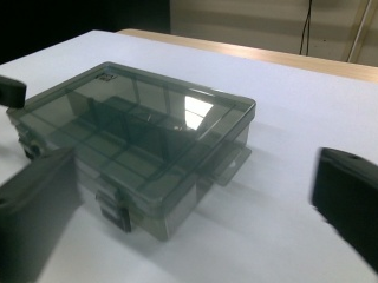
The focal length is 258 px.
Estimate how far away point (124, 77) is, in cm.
30.3
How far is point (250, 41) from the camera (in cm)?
145.6
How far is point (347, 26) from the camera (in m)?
1.18
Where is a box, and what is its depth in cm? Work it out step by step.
Position in the image: (145, 129)
Endpoints: (9, 118), (233, 176)
Size in pixels = √((233 - 9)² + (176 - 118)²) = 231 px
Actual size ≈ 21.4 cm
Depth = focal length × actual size / size in pixels = 258 × 21.4 / 231 = 23.9 cm
